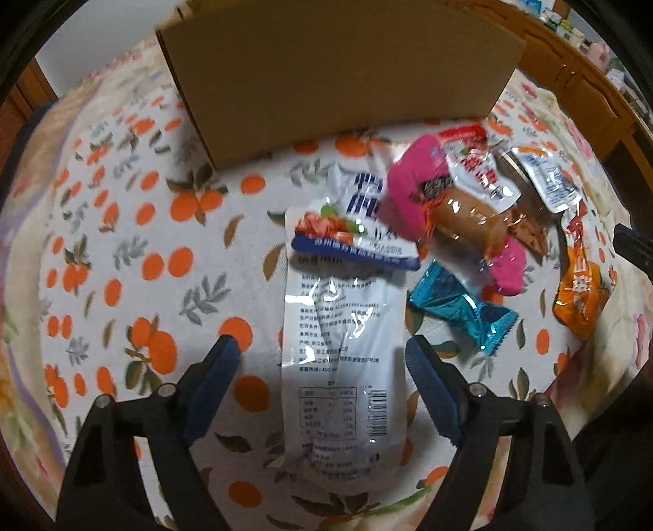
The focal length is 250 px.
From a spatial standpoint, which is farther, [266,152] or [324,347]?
[266,152]

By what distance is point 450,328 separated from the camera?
5.52 inches

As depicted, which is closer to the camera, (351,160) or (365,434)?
(365,434)

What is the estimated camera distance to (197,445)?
0.111 m

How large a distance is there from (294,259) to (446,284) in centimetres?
9.4

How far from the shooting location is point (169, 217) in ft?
0.520

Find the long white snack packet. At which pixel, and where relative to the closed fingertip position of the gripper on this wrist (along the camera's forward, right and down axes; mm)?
[338, 351], offset (-10, 7, 5)

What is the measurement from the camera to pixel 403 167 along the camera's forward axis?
0.393 ft

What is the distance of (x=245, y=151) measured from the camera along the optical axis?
0.543ft

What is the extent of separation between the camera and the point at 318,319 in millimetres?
129

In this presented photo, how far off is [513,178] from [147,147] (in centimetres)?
35.5

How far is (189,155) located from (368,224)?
0.544 ft

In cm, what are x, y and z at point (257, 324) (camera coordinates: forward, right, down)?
(13.7, -3.8, 3.0)

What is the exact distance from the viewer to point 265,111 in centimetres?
13.7

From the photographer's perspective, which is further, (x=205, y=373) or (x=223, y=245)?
(x=223, y=245)

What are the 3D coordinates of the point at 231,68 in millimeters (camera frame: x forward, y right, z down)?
(96, -51, -110)

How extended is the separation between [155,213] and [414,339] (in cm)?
19.6

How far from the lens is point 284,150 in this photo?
0.180 meters
